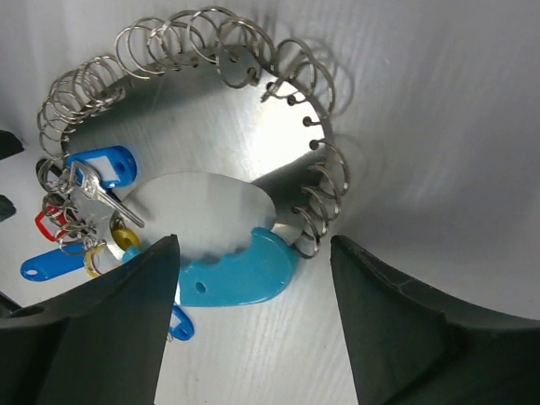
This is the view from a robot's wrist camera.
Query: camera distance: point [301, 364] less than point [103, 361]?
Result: No.
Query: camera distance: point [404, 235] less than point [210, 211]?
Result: Yes.
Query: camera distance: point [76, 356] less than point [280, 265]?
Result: Yes.
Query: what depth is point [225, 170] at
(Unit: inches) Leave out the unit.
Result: 6.5
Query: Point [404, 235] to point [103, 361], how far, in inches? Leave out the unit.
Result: 4.2
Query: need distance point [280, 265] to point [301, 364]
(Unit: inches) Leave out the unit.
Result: 2.5
